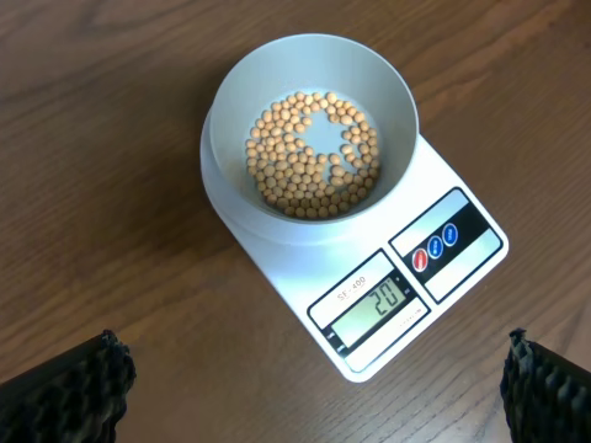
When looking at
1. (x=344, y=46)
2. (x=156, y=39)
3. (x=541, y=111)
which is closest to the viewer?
(x=344, y=46)

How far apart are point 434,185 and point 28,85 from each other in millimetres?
330

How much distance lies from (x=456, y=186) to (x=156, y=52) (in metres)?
0.265

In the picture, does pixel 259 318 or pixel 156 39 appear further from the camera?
pixel 156 39

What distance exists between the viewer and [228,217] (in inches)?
9.86

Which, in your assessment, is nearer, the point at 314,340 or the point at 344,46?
the point at 344,46

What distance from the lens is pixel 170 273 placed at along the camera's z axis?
0.963ft

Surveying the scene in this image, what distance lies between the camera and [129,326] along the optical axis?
0.285 metres

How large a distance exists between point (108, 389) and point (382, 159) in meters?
0.211

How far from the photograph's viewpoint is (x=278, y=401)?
270 millimetres

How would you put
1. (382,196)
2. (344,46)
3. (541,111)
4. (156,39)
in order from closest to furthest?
(382,196), (344,46), (541,111), (156,39)

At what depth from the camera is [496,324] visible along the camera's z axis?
0.277m

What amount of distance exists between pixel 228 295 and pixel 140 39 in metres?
0.228

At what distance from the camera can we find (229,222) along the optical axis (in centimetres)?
26.3

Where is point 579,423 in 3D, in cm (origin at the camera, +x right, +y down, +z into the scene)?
(5.2, 3.7, 7.0)

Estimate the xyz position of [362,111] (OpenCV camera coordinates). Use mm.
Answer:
(46, -76, 272)

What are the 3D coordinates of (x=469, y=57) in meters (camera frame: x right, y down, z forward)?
(0.149, -0.141, 0.332)

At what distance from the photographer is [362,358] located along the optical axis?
0.261 meters

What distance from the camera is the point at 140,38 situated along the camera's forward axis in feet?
1.127

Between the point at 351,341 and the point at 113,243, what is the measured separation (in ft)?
0.607

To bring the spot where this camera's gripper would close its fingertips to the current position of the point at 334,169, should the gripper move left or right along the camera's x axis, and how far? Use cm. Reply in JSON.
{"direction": "right", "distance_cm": 2.0}

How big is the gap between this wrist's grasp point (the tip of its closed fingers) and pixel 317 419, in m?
0.198

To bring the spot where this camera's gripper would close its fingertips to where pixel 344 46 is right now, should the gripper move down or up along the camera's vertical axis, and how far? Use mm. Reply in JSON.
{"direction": "up", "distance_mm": 142}

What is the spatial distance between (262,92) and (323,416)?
8.64 inches

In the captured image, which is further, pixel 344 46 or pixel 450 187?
pixel 450 187

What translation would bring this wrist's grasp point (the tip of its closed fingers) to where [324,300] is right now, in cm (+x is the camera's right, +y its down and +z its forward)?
(1.4, 1.9, 17.0)

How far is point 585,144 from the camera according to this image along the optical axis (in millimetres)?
309
